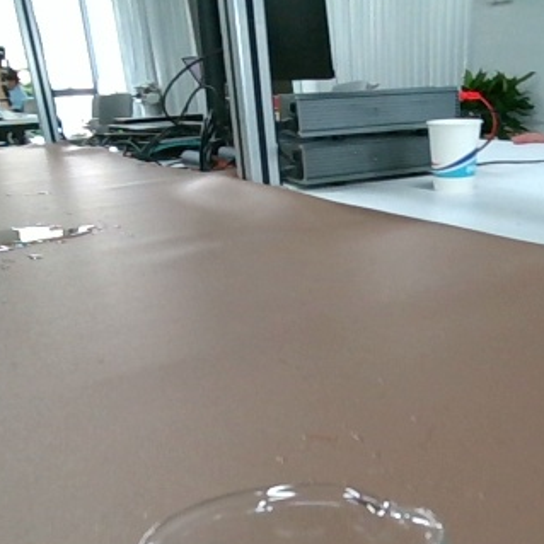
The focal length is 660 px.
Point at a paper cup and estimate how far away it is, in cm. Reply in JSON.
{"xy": [452, 138], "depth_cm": 80.3}
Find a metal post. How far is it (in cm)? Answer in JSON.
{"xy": [46, 130], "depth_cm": 168.2}
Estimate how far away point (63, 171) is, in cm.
114.3
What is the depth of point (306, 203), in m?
0.733
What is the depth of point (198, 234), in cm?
61.5
